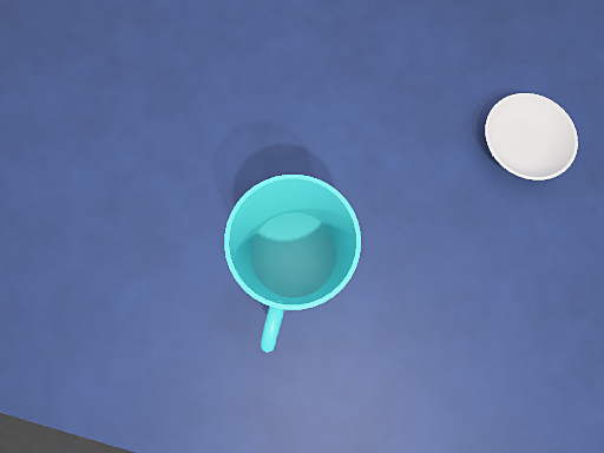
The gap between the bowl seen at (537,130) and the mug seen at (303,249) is 179 mm.
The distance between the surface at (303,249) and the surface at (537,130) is 285 mm.
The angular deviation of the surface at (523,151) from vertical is 90 deg.
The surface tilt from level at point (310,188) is 90 deg.
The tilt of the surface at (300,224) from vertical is 90 deg.
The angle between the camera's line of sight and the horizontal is 80 deg.
